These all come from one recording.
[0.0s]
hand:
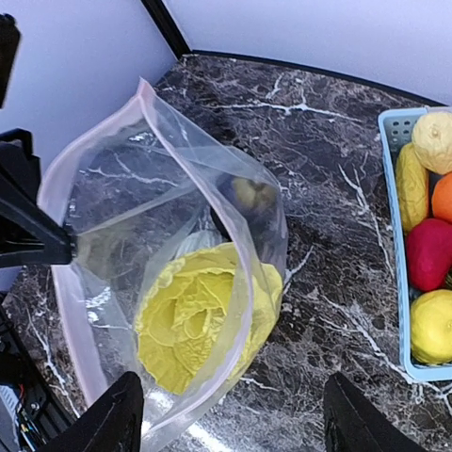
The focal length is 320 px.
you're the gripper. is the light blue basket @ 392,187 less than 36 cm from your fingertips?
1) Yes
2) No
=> 1) Yes
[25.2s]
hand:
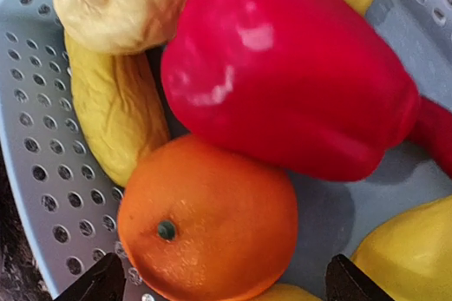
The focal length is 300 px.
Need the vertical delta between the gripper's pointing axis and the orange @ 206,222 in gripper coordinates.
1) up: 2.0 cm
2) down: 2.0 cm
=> 1) up: 2.0 cm
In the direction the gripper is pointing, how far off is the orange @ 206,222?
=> 0.5 cm
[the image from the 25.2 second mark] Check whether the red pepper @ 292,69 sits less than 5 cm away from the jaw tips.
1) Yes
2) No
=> 2) No
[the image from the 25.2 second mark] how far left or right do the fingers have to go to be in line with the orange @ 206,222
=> left: 0.6 cm
